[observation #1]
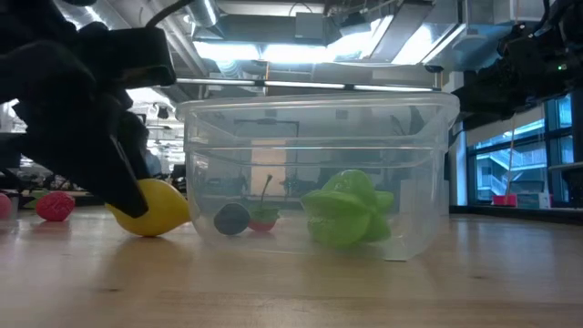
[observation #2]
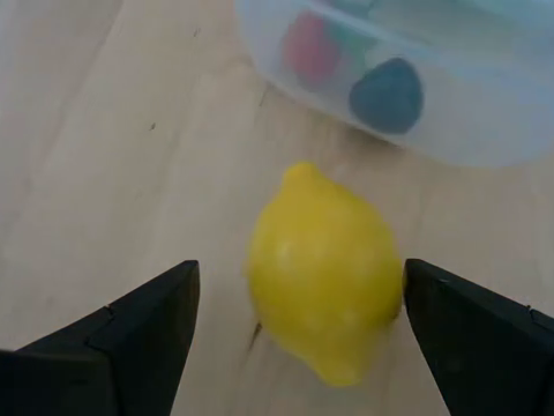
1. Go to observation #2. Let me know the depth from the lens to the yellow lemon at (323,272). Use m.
0.093
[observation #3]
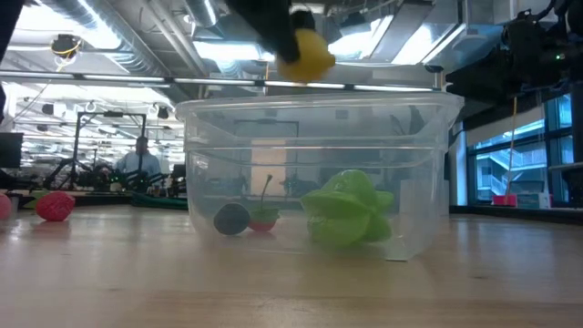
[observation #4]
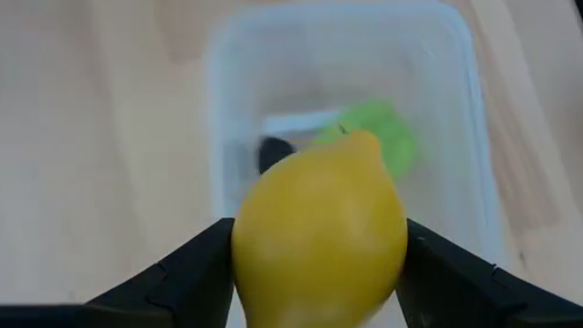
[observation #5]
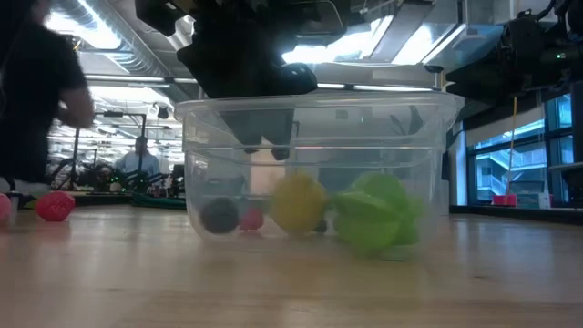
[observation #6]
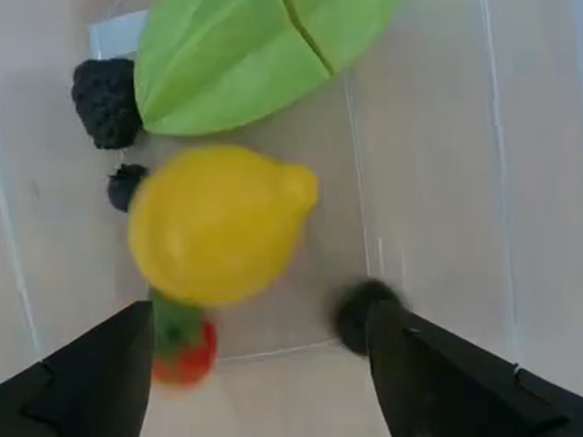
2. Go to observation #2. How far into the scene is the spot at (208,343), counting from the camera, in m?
0.120
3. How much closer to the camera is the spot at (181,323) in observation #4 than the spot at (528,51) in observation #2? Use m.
0.099
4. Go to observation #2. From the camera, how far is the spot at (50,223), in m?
0.130
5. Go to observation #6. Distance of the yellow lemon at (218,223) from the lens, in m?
0.127
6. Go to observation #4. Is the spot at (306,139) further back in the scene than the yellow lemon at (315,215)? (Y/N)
Y
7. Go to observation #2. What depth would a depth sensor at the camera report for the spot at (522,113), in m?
0.149
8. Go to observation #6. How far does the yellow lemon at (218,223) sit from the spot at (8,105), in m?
0.086
